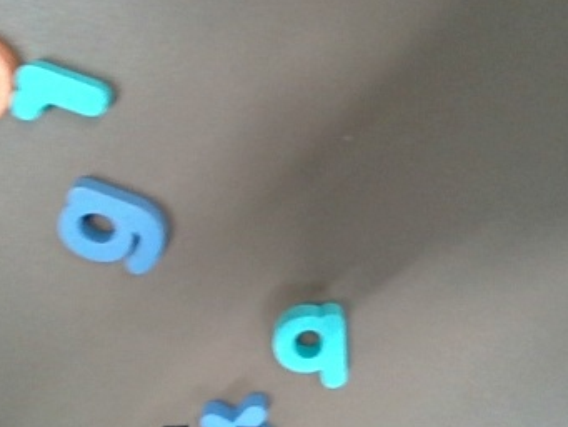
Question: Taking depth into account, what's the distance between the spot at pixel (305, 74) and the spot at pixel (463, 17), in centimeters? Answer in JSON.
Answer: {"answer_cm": 4.8}

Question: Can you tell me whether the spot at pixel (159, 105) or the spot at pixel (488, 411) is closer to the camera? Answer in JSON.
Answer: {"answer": "spot at pixel (159, 105)"}

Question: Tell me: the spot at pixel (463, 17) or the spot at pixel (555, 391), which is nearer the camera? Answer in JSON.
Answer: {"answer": "spot at pixel (463, 17)"}

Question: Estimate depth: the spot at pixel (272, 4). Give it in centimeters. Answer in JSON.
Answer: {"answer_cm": 18.3}

